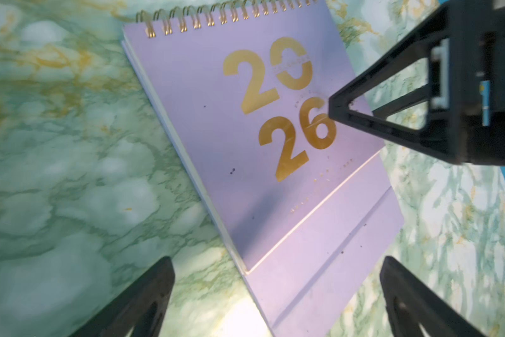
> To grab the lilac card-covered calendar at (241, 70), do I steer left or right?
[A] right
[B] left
B
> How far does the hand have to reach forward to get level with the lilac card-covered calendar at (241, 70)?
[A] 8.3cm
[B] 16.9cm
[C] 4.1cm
A
